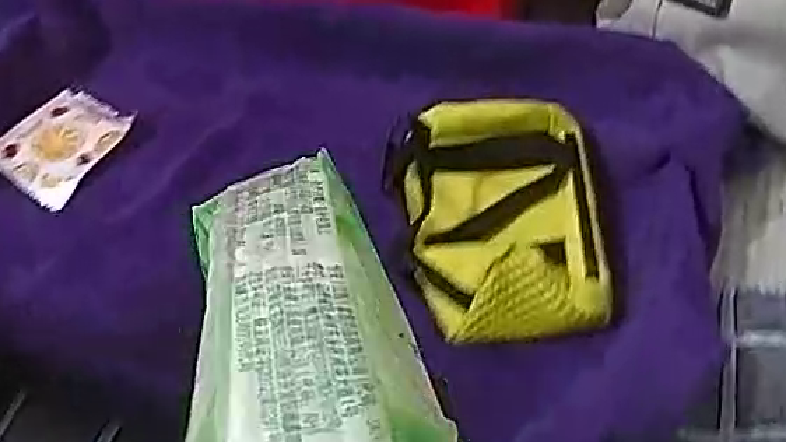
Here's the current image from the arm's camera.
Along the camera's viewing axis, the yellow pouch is 0.33 meters out.
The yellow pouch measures 0.07 meters across.
